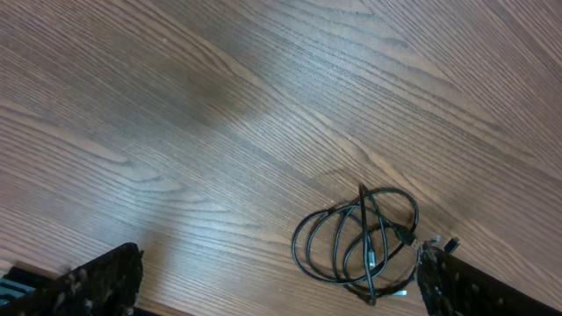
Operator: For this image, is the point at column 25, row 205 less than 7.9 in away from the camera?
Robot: no
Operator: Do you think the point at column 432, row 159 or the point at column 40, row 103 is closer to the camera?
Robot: point at column 40, row 103
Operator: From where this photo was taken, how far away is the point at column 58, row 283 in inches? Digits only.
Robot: 2.5
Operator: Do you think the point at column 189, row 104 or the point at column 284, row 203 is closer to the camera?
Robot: point at column 189, row 104
